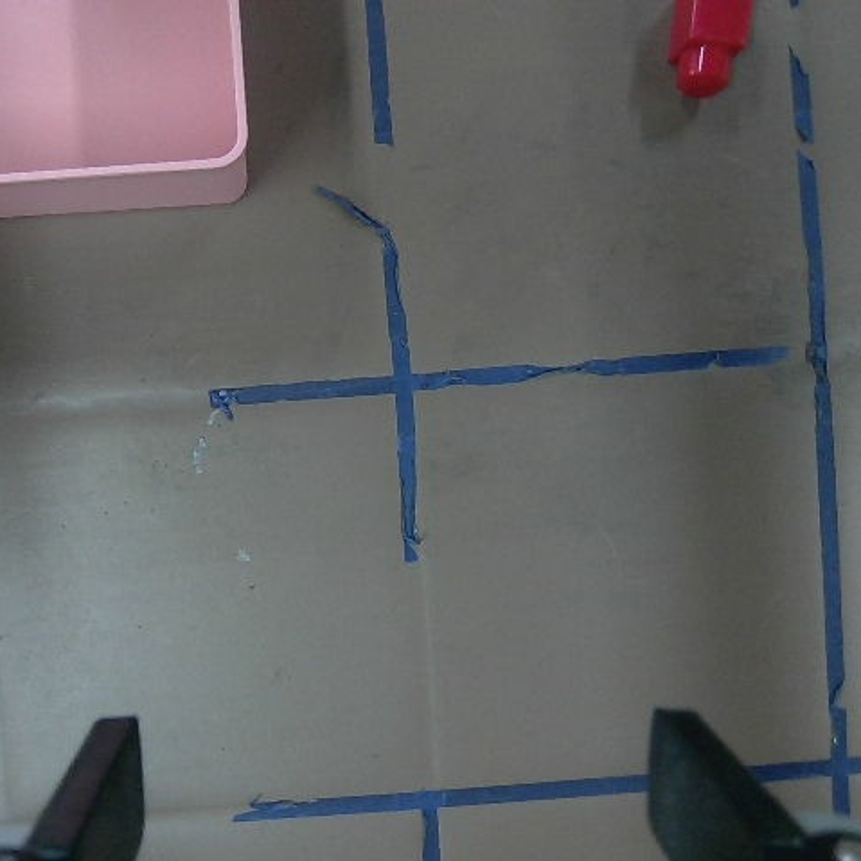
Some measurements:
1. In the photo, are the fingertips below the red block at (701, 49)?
yes
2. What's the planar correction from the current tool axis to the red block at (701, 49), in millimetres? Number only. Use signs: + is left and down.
[-184, -228]
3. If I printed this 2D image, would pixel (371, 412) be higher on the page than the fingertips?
yes
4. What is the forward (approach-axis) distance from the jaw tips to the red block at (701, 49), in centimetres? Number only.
30.9
